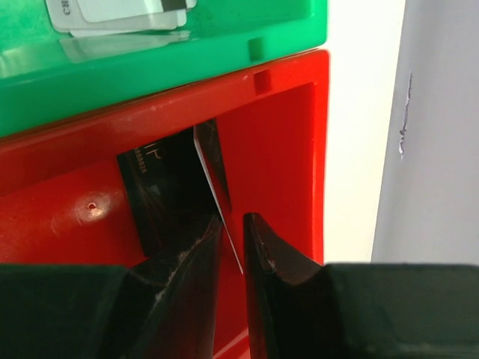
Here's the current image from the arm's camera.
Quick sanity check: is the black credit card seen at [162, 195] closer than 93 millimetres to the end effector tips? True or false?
True.

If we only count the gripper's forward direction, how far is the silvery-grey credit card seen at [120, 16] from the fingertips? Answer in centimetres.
Approx. 5.0 centimetres.

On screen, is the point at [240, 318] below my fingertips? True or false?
True.

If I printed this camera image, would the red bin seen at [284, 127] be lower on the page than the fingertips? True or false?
False.

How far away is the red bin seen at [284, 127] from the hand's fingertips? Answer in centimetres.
Approx. 5.1 centimetres.

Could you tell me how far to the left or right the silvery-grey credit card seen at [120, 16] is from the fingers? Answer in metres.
Left: 0.048 metres.

